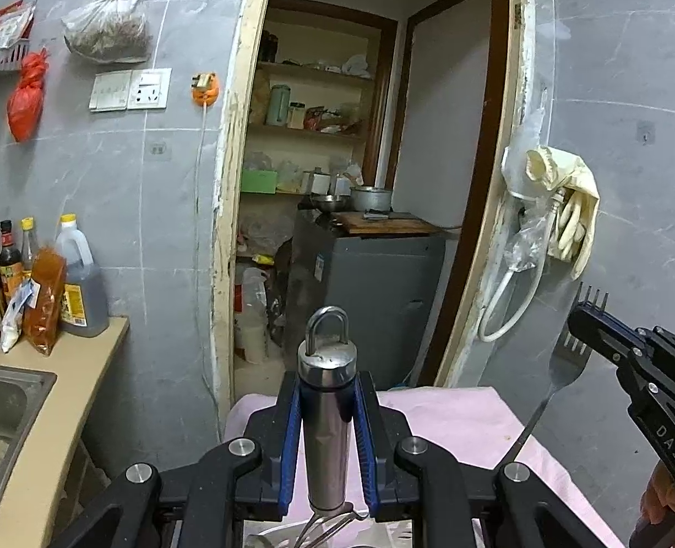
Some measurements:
Q1. The steel cylindrical handle at 326,440 — depth in centimeters?
A1. 10.7 centimetres

Q2. Is the flat fork at 560,374 further away from the camera than the spot at pixel 295,241? Yes or no?
A2. no

Q3. From the steel cylindrical handle at 326,440, how far is the spot at pixel 193,152 in centimeters?
A3. 64.1 centimetres

Q4. which is deeper the spot at pixel 193,152 or the spot at pixel 267,513
A4. the spot at pixel 193,152

Q5. What's the distance from my viewpoint to the spot at pixel 373,173 in centimeters?
A5. 193.6 centimetres

Q6. The spot at pixel 86,164 is how far from the camera in centimeters?
A6. 52.8 centimetres

Q7. Camera-to-spot at pixel 385,280 range in centimeters?
A7. 125.4 centimetres

Q8. Are the camera and the spot at pixel 53,306 less than 20 centimetres apart? Yes or no?
A8. no

